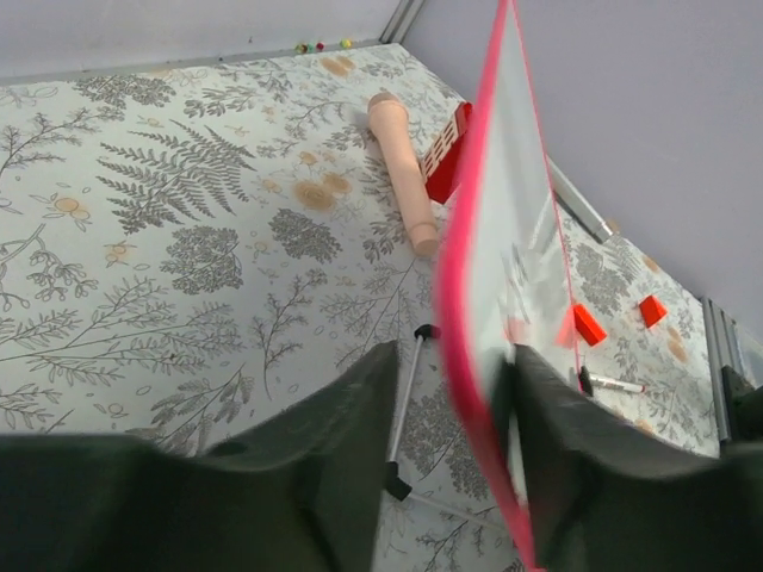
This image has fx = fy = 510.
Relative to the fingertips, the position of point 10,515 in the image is lower.
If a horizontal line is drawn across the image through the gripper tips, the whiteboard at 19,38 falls above it.
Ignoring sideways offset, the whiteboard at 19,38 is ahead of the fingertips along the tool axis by 29.6 cm.
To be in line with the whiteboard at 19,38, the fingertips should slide 31.8 cm left.
